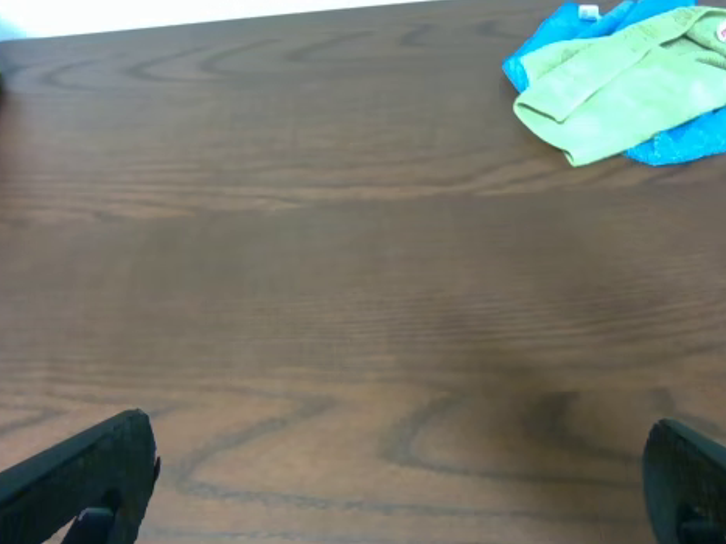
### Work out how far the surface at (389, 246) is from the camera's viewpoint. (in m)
0.41 m

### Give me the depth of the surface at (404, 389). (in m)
0.33 m

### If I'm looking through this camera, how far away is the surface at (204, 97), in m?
0.57 m

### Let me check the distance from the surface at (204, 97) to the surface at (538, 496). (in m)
0.51 m

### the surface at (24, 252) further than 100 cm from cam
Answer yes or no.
no

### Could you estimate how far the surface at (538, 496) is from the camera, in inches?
11 in

